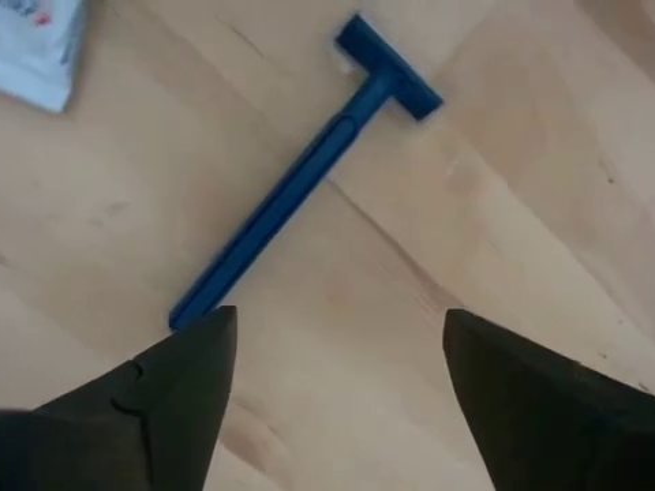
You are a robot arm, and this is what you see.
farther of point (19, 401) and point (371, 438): point (371, 438)
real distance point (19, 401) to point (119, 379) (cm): 9.5
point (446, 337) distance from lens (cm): 10.9
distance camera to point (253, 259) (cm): 13.9
